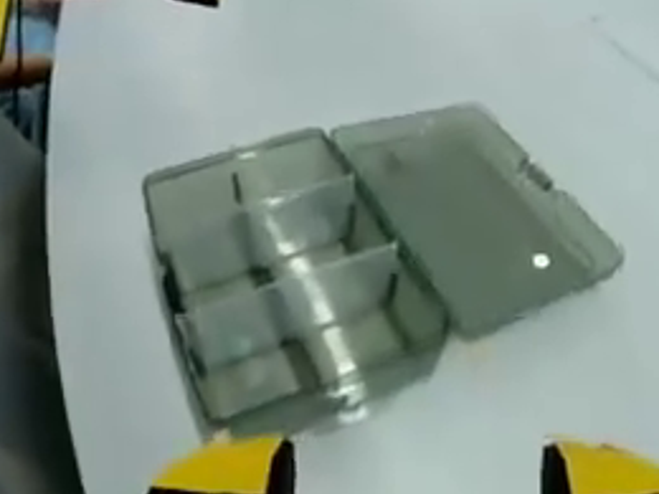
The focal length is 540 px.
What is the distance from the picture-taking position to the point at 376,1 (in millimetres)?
552

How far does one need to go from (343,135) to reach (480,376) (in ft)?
0.555

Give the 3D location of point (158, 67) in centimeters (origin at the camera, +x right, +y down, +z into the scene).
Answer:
(-16.8, -16.6, 47.3)

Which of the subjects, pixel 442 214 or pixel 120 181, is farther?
pixel 120 181

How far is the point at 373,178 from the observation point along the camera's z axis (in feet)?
1.055

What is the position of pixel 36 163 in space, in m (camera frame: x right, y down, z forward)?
(-0.242, -0.062, 0.389)

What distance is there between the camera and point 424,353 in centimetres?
23.2

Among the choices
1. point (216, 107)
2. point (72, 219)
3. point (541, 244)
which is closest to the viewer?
point (541, 244)

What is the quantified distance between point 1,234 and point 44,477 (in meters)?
0.171

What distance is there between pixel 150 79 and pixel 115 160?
0.111 meters

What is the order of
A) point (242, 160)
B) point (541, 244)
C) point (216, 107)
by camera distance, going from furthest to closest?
point (216, 107), point (242, 160), point (541, 244)

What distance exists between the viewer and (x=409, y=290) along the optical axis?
268 mm

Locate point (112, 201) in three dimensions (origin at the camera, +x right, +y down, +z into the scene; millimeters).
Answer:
(-155, -30, 358)

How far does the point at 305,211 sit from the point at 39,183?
23.9cm

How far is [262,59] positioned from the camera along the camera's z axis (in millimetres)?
471

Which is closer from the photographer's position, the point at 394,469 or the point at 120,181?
the point at 394,469

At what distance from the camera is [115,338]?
0.287 metres

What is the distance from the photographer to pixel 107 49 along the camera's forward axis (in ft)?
1.646

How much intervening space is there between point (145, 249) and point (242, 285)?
72 mm

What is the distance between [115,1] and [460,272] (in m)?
0.559

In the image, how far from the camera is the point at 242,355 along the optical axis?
0.278 metres

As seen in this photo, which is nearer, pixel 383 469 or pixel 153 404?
pixel 383 469

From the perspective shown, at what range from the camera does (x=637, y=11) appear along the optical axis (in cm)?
56.6
